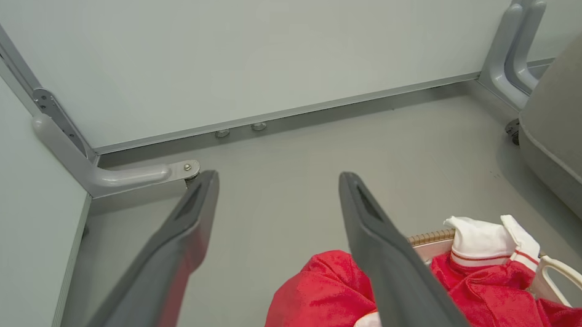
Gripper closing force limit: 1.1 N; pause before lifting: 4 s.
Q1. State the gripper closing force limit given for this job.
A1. 1.1 N

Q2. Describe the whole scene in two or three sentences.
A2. Two dark gripper fingers reach over a plain grey surface bordered by pale panels with grey metal brackets. Red fabric with white trim lies at the bottom, partly in or against a container with a woven-looking rim. A rounded grey object stands at the right edge.

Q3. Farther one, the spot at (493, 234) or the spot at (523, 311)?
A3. The spot at (493, 234).

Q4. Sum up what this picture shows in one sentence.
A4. A gripper is held above some red and white fabric, with a grey floor and pale panels behind it.

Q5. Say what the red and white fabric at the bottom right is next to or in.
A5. A container with a woven-looking rim

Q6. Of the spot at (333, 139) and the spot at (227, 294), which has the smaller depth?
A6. The spot at (227, 294).

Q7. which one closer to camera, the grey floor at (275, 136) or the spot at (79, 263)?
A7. The spot at (79, 263).

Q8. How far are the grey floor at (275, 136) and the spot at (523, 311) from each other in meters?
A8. Approx. 0.595 m.

